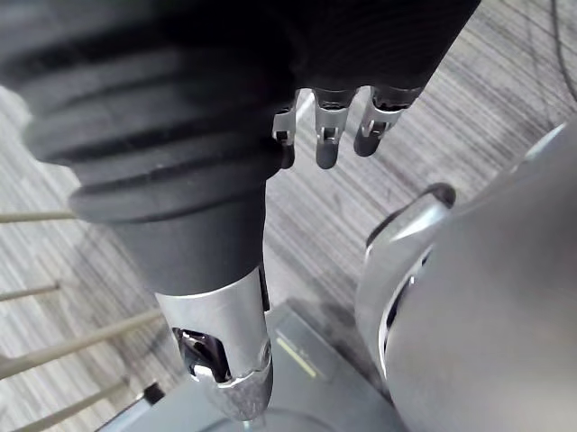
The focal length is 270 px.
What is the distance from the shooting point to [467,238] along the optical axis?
0.136 metres

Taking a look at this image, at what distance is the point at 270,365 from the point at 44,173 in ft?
3.915

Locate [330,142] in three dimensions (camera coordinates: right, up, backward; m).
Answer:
(0.030, 0.051, -0.167)

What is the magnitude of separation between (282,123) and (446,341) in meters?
0.130

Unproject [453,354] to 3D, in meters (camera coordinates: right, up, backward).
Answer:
(0.074, -0.056, -0.117)

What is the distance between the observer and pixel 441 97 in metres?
0.500

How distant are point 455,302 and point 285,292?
0.550 metres

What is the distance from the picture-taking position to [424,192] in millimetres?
526

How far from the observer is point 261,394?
3.13 inches

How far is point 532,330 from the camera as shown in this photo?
93 millimetres

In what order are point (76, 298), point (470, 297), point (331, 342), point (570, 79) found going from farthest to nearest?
1. point (76, 298)
2. point (331, 342)
3. point (570, 79)
4. point (470, 297)

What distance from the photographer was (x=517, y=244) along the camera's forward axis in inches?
4.20

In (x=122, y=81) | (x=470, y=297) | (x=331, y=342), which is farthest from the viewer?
(x=331, y=342)

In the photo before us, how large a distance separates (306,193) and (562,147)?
482mm

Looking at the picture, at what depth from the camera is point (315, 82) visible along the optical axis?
8.3cm

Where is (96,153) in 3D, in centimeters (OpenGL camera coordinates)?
(-3.1, 1.2, -4.6)

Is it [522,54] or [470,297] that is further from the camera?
[522,54]

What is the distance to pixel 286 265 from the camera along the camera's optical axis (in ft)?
2.121

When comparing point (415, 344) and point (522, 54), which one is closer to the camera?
point (415, 344)

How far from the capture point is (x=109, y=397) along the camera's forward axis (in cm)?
92.3

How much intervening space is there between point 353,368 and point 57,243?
1028 mm

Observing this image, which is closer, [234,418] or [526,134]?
[234,418]

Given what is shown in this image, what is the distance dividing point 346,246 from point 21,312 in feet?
4.302
